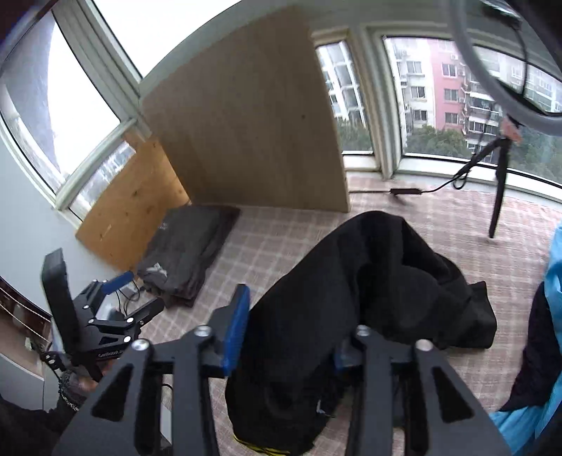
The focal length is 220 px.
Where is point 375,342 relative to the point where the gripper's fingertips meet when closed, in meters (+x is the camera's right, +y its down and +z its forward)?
(0.034, 0.005, -0.061)

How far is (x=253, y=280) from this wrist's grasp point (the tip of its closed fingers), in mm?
310

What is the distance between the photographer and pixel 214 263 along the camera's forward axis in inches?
19.83

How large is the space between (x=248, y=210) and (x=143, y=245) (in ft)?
1.497

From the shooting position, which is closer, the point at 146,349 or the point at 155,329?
the point at 146,349

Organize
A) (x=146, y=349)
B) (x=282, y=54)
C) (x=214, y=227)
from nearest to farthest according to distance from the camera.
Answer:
(x=146, y=349), (x=282, y=54), (x=214, y=227)

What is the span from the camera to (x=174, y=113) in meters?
0.418

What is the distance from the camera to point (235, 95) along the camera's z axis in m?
0.347

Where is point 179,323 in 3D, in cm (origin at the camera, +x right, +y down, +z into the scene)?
(-23.3, 20.5, 42.2)

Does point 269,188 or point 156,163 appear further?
point 156,163

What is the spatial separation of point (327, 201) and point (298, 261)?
0.142 meters

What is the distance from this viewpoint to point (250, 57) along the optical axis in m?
0.285

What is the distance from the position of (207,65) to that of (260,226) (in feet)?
1.287

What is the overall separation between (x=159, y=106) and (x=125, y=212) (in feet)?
1.366

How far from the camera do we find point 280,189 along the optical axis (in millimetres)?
465

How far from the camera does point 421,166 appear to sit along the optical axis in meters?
0.427

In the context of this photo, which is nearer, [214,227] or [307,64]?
[307,64]

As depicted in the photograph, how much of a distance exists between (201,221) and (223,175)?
160 millimetres

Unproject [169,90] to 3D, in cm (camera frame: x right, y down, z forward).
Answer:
(-26.5, -33.7, 37.6)

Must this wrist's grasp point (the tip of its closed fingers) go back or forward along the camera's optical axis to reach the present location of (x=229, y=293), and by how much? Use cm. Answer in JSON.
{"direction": "forward", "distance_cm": 29.9}

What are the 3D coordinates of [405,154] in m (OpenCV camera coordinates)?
(0.313, -0.199, 0.455)

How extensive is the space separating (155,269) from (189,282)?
0.109 m

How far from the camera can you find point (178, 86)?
36.3 cm

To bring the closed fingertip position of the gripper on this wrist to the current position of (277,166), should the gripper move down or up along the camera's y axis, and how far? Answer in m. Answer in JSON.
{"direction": "up", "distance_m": 0.174}

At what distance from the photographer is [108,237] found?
57.1 centimetres

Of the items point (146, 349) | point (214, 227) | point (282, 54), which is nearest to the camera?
point (146, 349)

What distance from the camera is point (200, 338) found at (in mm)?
71
